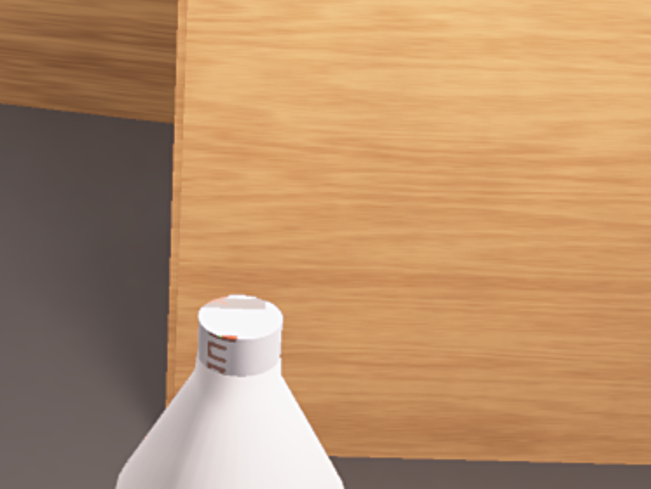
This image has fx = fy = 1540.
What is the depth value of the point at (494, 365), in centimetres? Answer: The depth is 98.7 cm.
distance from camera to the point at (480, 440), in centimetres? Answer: I'd estimate 101.4 cm.
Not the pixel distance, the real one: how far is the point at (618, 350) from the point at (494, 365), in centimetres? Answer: 7.9 cm or so.
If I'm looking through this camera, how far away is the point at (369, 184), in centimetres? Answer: I'd estimate 92.0 cm.
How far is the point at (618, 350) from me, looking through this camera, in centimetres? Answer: The camera is 98.6 cm from the point at (618, 350).
